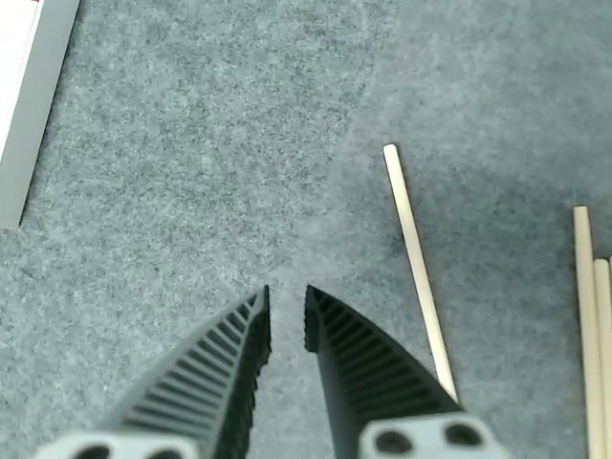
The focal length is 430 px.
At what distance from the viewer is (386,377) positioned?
92 millimetres

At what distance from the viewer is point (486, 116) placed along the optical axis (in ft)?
0.614

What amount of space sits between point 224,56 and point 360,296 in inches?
5.13

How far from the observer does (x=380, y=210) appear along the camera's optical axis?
194 millimetres

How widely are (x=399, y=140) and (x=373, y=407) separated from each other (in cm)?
13.5

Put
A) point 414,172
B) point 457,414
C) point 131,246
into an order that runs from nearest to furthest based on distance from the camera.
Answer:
point 457,414, point 414,172, point 131,246

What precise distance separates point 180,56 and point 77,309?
0.136m

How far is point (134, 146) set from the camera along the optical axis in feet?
0.707

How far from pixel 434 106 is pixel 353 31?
51 millimetres

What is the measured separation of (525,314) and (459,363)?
0.114 feet

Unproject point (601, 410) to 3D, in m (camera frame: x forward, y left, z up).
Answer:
(0.175, -0.121, -0.073)

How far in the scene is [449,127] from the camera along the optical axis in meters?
0.190

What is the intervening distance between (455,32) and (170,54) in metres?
0.133

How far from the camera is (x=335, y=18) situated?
19.9cm

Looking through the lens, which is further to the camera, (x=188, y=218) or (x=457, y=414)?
(x=188, y=218)

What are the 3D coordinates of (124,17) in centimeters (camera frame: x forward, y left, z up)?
(21.7, 9.0, 10.6)

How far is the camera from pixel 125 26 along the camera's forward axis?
0.217 metres

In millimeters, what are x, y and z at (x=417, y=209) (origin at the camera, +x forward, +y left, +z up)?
(192, -50, 9)

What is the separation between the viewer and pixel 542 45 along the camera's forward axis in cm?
18.4

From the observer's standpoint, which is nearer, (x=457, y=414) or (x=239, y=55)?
(x=457, y=414)

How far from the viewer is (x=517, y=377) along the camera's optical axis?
0.602 ft

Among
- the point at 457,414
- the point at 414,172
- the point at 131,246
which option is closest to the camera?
the point at 457,414
